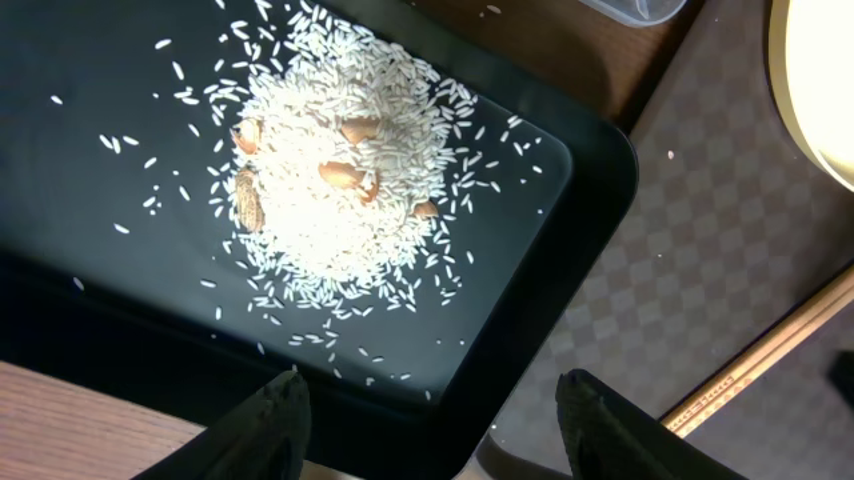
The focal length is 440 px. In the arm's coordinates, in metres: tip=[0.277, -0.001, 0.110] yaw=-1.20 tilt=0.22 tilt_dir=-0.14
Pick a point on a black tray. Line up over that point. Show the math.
Black tray: at (116, 338)
Spot straight below the gripper: (402, 249)
Gap right in the picture ~ -0.130 m
Gap up in the picture ~ -0.036 m
Picture right, in the arm's axes = (cos(yaw), sin(yaw)) = (cos(-1.20), sin(-1.20)) = (0.362, -0.932)
Picture up, in the arm's axes = (-sin(yaw), cos(yaw)) = (0.932, 0.362)
Move = gap right * picture right + gap up * picture up = -0.130 * (0.362, -0.932) + (-0.036) * (0.932, 0.362) = (-0.081, 0.108) m
Goal = tip + move = (0.277, -0.001) + (-0.081, 0.108) = (0.196, 0.107) m
Length of the move = sqrt((-0.081)**2 + 0.108**2) = 0.135 m
Lined up to begin with (within 0.02 m)? 0.135 >= 0.02, so no
